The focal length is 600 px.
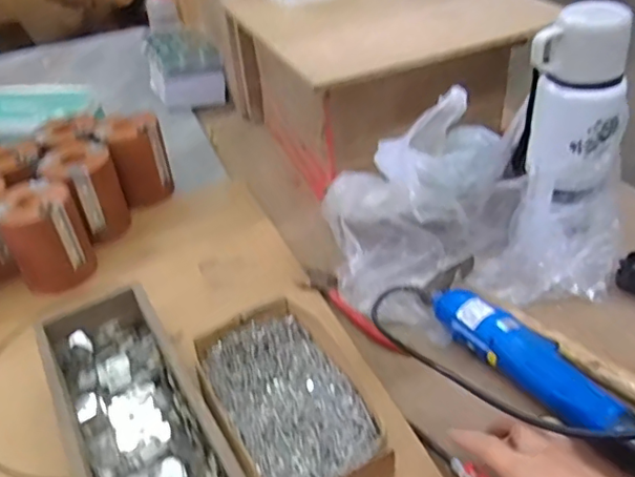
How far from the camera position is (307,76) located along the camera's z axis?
57.2 cm

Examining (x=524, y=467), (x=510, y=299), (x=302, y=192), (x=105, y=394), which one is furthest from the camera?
(x=302, y=192)

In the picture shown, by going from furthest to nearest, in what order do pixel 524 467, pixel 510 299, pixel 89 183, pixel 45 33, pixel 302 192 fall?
pixel 45 33 > pixel 302 192 > pixel 89 183 > pixel 510 299 > pixel 524 467

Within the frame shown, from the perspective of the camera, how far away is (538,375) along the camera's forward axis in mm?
494

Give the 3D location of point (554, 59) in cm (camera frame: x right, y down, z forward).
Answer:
(20.7, -15.6, 52.5)

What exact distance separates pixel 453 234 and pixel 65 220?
41.2 centimetres

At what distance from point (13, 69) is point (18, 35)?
743 mm

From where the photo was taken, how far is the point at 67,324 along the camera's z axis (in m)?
0.548

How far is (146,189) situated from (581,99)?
0.506 metres

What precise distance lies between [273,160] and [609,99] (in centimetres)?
46.2

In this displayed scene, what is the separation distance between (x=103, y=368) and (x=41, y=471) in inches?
3.66

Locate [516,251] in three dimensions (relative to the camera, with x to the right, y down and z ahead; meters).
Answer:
(0.210, 0.014, 0.634)

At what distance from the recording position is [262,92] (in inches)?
36.00

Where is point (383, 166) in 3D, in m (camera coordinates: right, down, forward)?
(0.070, -0.076, 0.629)

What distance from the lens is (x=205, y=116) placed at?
0.956 metres

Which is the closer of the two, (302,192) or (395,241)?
(395,241)

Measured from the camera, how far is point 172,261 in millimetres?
673

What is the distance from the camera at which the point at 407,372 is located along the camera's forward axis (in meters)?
0.538

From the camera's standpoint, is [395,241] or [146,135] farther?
[146,135]

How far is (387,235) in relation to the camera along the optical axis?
0.601m

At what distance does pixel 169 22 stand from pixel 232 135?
388mm

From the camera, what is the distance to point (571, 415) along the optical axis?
47.4 cm
